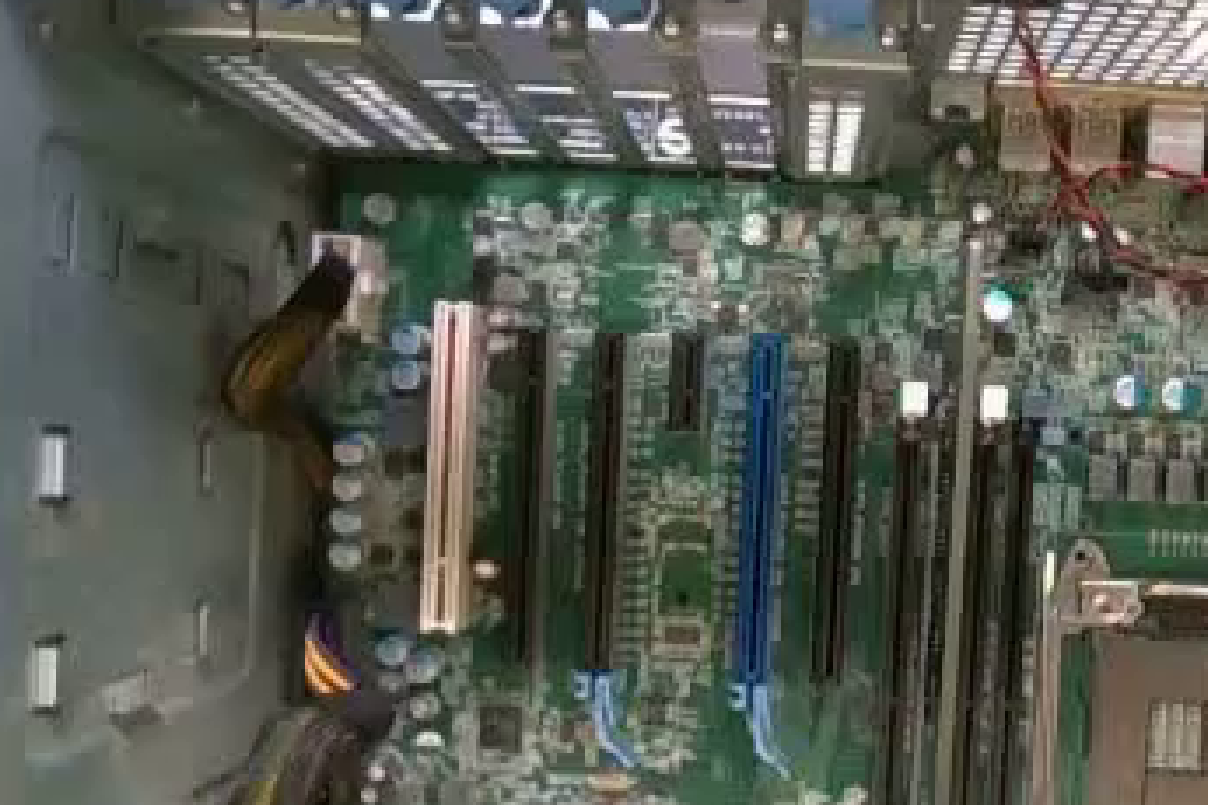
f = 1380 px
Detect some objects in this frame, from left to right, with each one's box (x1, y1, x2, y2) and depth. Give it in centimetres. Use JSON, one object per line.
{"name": "black yellow cable bundle", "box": [221, 256, 354, 490], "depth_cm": 29.8}
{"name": "blue plastic part", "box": [574, 672, 641, 770], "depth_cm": 35.5}
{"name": "blue plastic part", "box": [732, 332, 788, 693], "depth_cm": 36.0}

